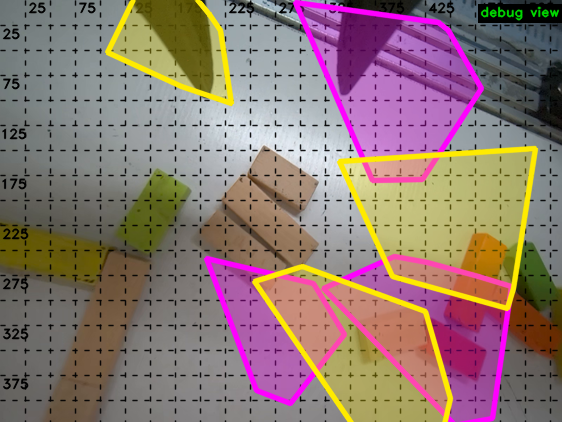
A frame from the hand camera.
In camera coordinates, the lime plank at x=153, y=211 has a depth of 0.194 m.
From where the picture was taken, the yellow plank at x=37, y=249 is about 0.181 m away.
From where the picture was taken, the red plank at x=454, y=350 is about 0.221 m away.
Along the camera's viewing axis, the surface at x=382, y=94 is 0.257 m out.
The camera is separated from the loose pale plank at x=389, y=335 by 0.219 m.
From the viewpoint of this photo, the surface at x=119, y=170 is 0.216 m away.
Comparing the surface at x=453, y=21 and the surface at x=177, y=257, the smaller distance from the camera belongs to the surface at x=177, y=257.
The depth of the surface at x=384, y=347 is 0.218 m.
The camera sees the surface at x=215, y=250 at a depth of 0.219 m.
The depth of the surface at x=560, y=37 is 0.296 m.
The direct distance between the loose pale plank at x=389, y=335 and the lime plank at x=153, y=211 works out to 0.234 m.
